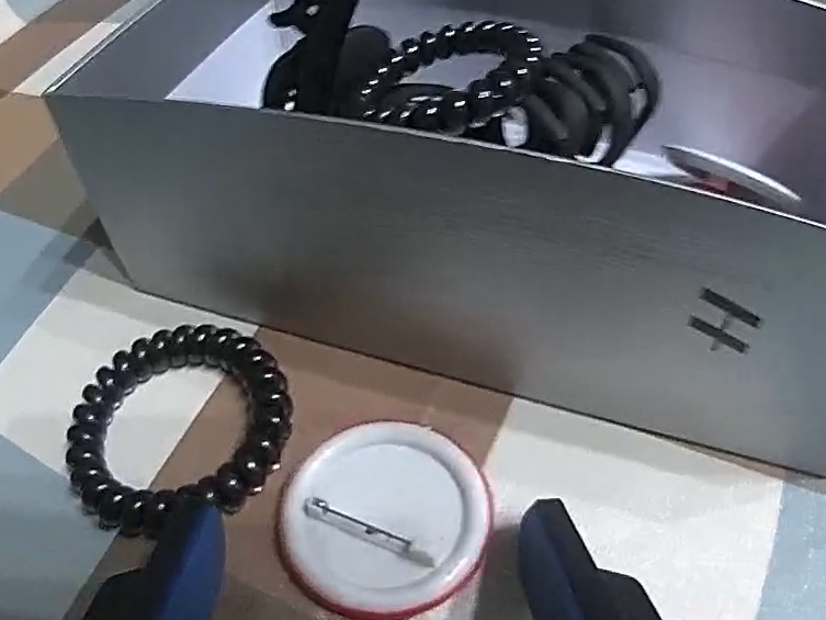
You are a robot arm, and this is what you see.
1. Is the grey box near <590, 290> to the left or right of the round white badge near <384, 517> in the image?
Right.
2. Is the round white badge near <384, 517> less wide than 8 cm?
Yes.
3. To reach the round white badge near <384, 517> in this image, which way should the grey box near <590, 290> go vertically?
Down.
